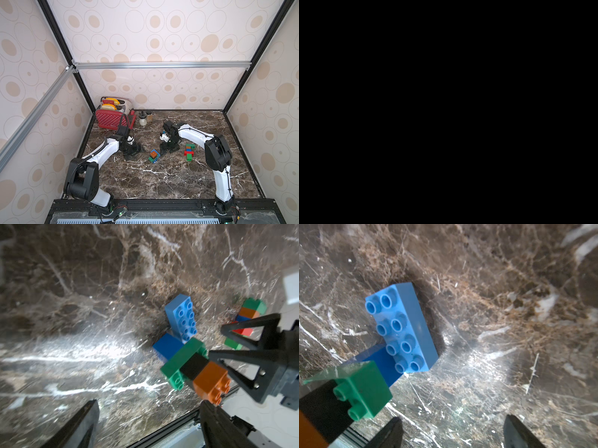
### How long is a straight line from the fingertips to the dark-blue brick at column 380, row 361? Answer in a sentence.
I'd put it at 76 millimetres.

